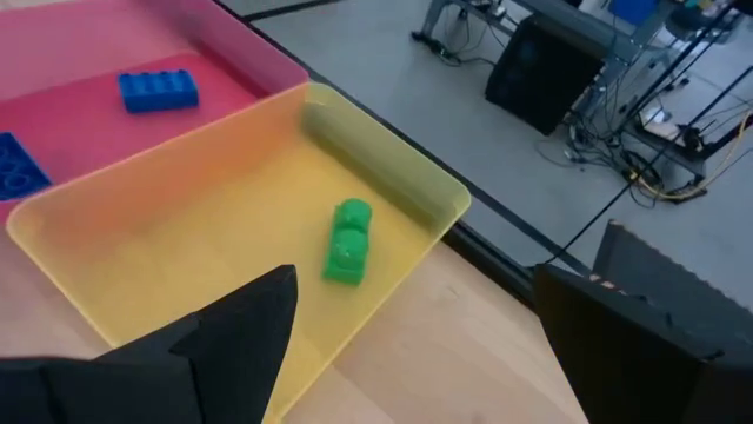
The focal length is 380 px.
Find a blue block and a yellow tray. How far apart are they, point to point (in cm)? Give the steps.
Blue block: at (162, 90), depth ≈ 34.9 cm
Yellow tray: at (150, 236), depth ≈ 28.2 cm
Offset in the image plane ≈ 13.4 cm
Depth offset = 34.9 − 28.2 = 6.7 cm
Distance = √(offset in the image plane² + depth offset²) = √(13.4² + 6.7²) = 15.0 cm
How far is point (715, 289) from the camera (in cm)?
178.6
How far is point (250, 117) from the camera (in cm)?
30.7
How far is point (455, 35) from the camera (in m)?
2.728
